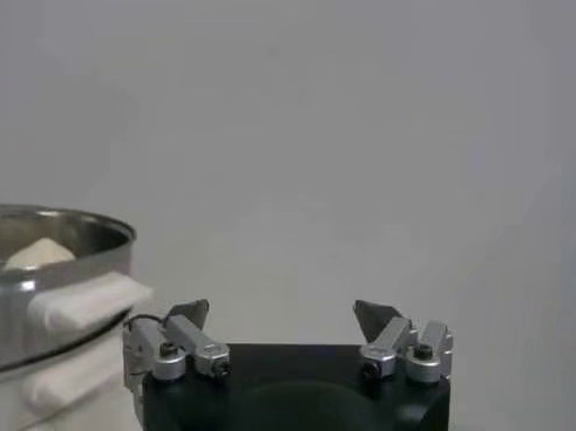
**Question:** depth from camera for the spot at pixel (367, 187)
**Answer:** About 0.507 metres from the camera.

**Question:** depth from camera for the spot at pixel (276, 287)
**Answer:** About 0.564 metres from the camera.

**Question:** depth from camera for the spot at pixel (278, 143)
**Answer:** About 0.550 metres from the camera.

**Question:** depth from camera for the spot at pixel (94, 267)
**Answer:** About 0.298 metres from the camera.

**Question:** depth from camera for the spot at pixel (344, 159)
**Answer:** About 0.516 metres from the camera.

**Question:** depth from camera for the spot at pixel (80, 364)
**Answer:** About 0.282 metres from the camera.

